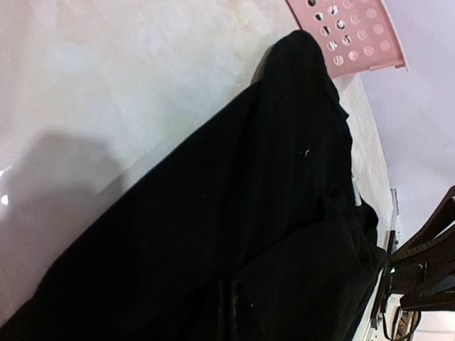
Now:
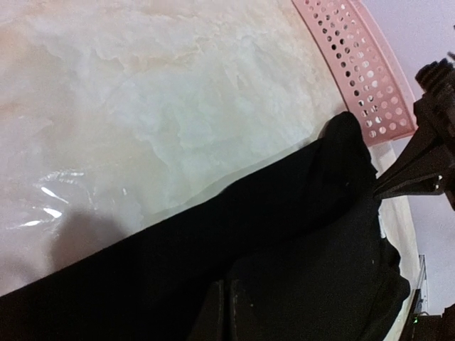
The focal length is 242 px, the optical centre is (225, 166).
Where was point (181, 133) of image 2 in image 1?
out of view
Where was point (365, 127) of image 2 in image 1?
[326, 51]
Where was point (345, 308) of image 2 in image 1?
[313, 325]
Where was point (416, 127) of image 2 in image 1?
[403, 54]
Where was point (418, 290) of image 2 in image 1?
[392, 231]
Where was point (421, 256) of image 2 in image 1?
[393, 190]
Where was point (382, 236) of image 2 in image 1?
[356, 199]
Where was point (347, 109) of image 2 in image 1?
[298, 27]
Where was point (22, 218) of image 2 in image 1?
out of view
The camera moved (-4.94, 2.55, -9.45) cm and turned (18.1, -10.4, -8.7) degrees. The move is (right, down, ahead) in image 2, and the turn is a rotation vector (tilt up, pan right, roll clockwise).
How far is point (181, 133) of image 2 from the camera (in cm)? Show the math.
Same point in image 1: out of view, so can't triangulate
Depth ~ 13.9 cm
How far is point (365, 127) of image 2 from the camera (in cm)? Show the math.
Same point in image 1: (326, 51)
Lens distortion: too large to triangulate
Depth ~ 28.8 cm
